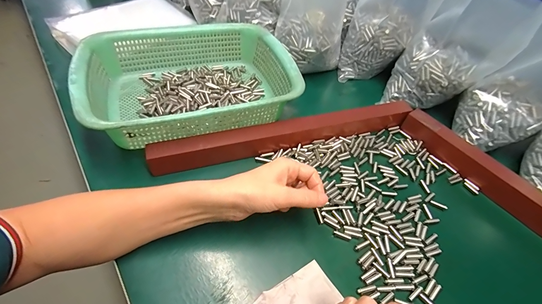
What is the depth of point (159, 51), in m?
0.38
